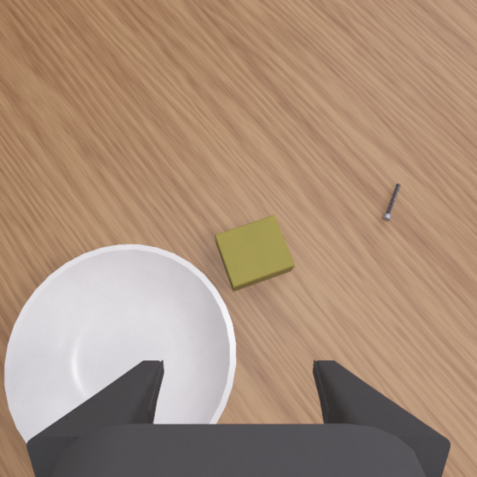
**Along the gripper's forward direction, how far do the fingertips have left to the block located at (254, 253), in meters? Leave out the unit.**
0.097

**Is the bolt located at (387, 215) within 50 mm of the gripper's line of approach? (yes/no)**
No

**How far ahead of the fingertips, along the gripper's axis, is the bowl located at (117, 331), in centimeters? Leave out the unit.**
8.0

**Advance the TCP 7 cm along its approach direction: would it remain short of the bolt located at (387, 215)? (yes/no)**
Yes

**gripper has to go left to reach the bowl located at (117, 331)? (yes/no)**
Yes

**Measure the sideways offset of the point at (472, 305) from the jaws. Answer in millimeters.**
right by 145

